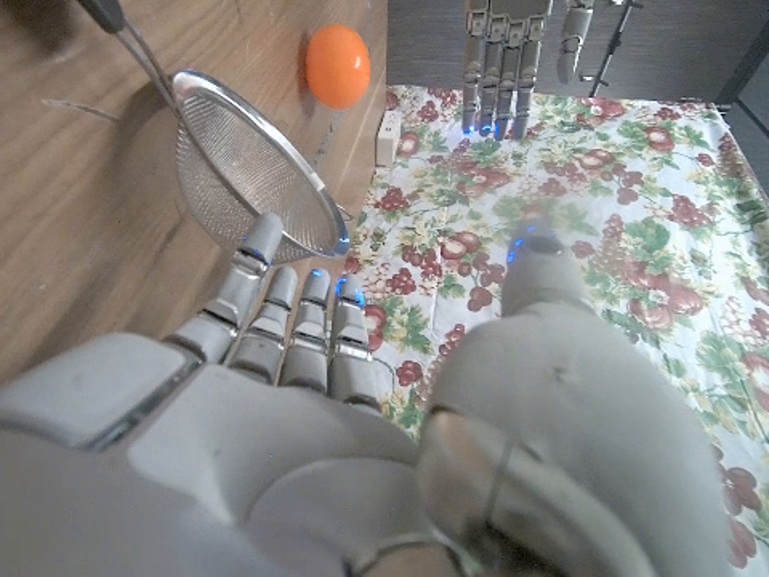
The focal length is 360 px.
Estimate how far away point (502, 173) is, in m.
0.85
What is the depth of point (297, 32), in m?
0.37
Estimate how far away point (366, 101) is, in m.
0.73
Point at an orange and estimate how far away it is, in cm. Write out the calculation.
Location: (338, 53)
Endpoints: (306, 66), (369, 66)
Size in pixels = 369 - 306 = 63 px
True size ≈ 6.8 cm
Depth = focal length * true size / size in pixels = 360 * 6.8 / 63 = 38.9 cm
